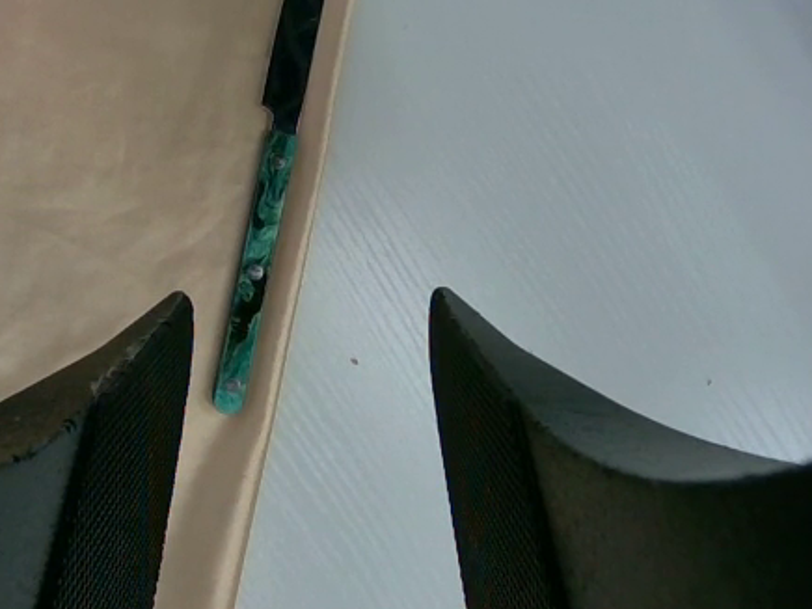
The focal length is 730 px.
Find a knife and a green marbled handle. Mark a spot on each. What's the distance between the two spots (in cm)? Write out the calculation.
Knife: at (295, 38), depth ≈ 30.6 cm
Green marbled handle: at (284, 144), depth ≈ 30.1 cm
Offset in the image plane ≈ 4.5 cm
Depth offset = 30.6 - 30.1 = 0.5 cm
Distance = √(offset in the image plane² + depth offset²) = √(4.5² + 0.5²) = 4.5 cm
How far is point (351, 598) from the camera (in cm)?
30.7
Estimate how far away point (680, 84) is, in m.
0.351
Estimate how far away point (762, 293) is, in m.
0.359
